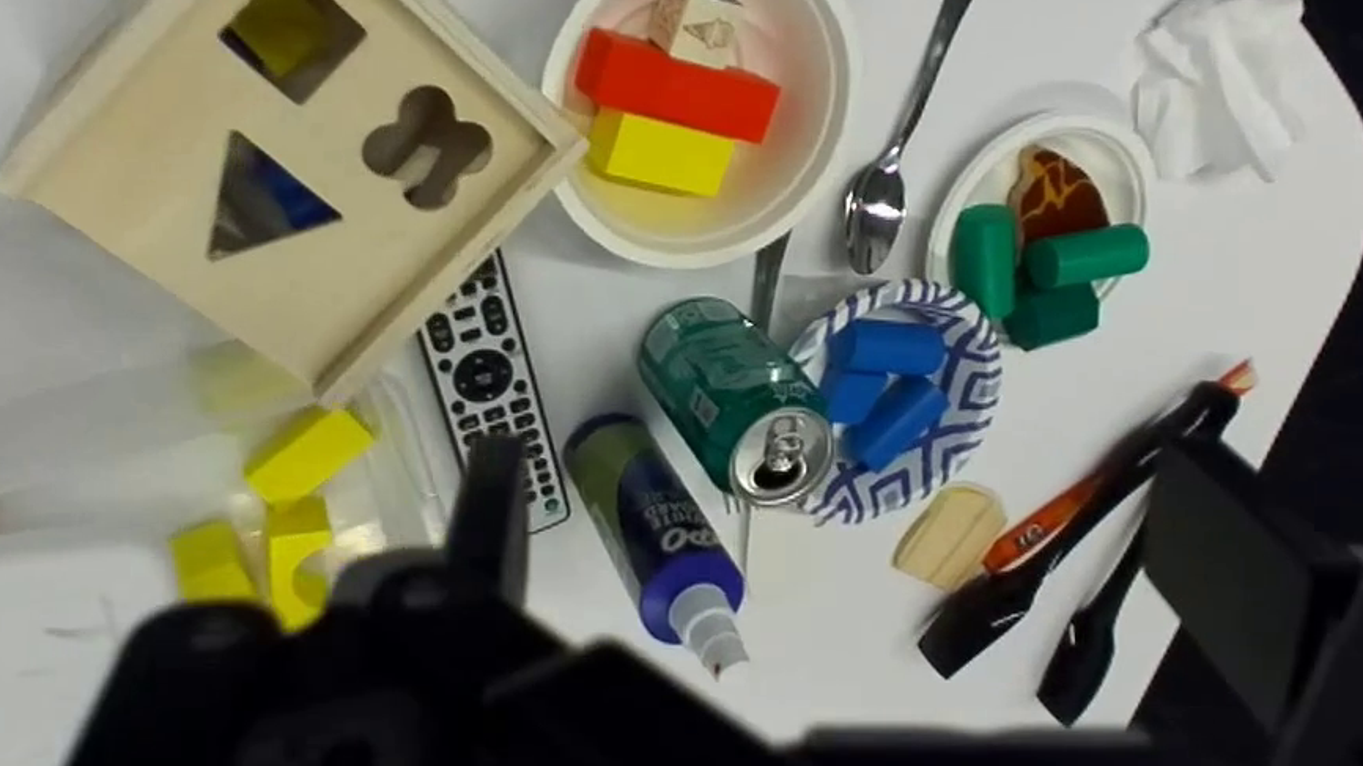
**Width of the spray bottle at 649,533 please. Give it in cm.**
4.7 centimeters wide.

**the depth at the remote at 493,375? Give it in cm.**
Estimated at 57.9 centimeters.

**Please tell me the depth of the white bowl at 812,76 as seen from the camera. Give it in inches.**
Close to 21.1 inches.

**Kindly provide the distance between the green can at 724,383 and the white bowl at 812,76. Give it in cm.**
14.8 centimeters or so.

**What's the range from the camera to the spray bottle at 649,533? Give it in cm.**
It's about 53.5 centimeters away.

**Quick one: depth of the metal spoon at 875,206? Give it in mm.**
It's about 604 millimeters away.

